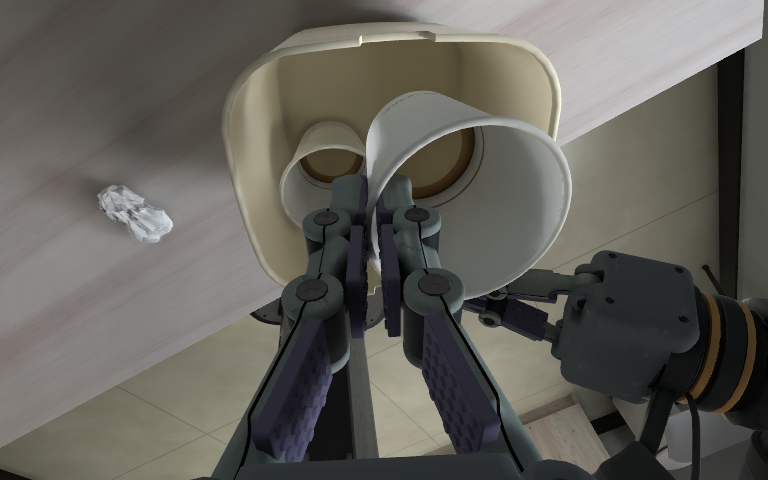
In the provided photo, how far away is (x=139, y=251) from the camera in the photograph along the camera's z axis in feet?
1.220

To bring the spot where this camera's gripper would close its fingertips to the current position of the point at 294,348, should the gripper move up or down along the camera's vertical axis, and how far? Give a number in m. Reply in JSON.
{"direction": "down", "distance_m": 0.028}

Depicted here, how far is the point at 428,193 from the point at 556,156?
8.6 centimetres

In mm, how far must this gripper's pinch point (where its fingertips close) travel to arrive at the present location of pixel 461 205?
70

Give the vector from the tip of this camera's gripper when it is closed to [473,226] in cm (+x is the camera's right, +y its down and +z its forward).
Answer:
(4.6, -0.1, 4.4)

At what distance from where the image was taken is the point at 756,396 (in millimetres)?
190

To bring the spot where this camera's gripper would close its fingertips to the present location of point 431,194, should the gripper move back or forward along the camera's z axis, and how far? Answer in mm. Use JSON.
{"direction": "forward", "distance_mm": 69}

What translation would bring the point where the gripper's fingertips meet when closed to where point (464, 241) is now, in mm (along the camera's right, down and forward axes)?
(41, 6, 41)

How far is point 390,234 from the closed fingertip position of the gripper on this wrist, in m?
0.026

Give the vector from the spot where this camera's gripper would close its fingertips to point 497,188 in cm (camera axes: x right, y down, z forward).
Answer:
(5.6, -1.8, 4.0)

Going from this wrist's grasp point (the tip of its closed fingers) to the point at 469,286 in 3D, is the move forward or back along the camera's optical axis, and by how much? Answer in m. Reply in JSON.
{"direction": "forward", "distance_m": 0.023}

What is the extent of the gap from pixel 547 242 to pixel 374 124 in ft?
0.296

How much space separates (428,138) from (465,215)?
8.0cm

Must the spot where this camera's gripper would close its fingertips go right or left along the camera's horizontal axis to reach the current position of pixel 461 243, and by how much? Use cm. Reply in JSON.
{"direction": "right", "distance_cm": 3.9}

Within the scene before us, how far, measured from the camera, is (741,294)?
63.63 inches

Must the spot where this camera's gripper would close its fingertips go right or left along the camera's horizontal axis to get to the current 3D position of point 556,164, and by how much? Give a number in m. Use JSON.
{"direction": "right", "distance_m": 0.063}

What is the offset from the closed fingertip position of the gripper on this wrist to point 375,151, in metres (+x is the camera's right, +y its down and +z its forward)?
(0.001, -0.029, 0.014)

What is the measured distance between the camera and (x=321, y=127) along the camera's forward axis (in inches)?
11.92

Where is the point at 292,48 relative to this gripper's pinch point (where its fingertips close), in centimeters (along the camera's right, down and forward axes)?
(-3.5, -7.7, 3.0)

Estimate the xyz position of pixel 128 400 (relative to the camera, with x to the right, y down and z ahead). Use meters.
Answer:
(-1.057, 0.664, 1.633)
